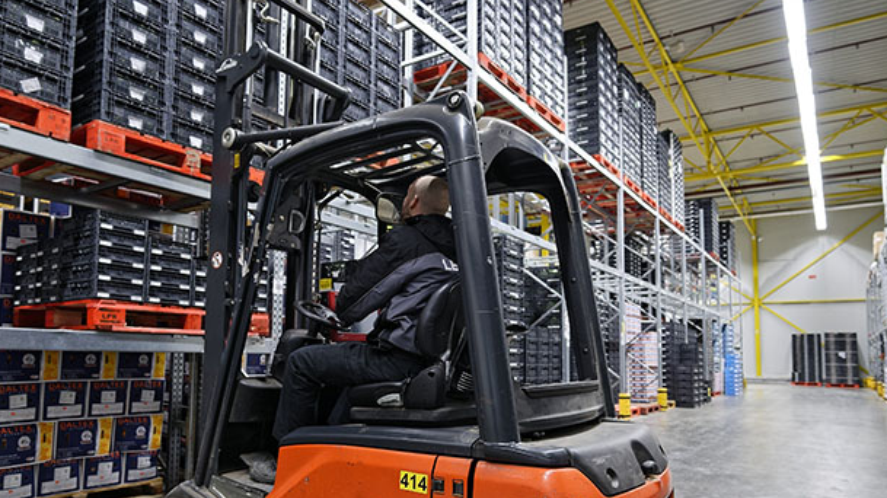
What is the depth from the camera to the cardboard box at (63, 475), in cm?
480.3
